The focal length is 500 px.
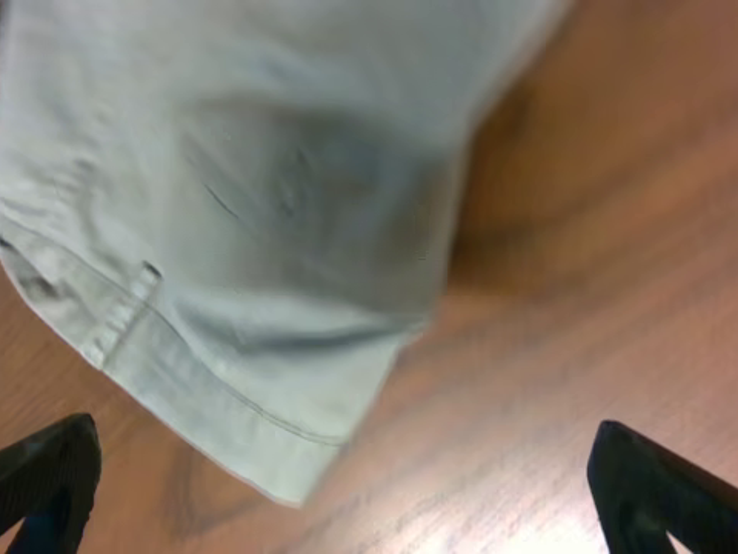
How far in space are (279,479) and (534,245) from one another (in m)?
0.14

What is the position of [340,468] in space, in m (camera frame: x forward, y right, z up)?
(0.210, -0.012, -0.081)

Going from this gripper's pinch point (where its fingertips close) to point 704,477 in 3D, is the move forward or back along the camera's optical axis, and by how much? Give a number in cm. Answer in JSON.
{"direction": "back", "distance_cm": 2.2}

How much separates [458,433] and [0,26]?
260mm

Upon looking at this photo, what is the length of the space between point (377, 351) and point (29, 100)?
0.600 ft

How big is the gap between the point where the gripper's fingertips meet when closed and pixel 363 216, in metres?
0.10

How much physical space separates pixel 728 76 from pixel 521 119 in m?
0.07

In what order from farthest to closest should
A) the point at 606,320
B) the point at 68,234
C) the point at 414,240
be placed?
the point at 68,234 > the point at 606,320 > the point at 414,240

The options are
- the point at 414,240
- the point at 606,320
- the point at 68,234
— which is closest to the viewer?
the point at 414,240

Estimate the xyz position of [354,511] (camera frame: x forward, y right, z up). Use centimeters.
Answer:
(20.8, -0.6, -9.8)

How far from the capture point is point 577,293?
195mm

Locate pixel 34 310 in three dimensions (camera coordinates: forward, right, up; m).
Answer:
(0.220, -0.153, -0.015)

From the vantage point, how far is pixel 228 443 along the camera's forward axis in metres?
0.20

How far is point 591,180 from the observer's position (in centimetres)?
19.5

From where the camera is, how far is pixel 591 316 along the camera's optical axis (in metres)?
0.19

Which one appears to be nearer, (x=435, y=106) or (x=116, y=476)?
(x=435, y=106)

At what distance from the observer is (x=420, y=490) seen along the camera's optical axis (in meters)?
0.20

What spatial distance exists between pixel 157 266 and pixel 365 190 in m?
0.10

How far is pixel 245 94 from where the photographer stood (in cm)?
19.4

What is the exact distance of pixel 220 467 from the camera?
0.22 meters

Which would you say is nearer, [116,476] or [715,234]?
[715,234]

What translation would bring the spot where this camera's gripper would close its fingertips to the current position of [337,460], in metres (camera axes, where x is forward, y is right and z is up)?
(0.116, -0.009, -0.043)

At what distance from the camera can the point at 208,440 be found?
204mm

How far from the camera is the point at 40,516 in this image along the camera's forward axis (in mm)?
80

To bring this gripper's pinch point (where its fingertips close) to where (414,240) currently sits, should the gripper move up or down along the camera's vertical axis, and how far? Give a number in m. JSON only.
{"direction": "up", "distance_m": 0.047}

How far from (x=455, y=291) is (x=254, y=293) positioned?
0.262ft

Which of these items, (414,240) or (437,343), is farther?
(437,343)
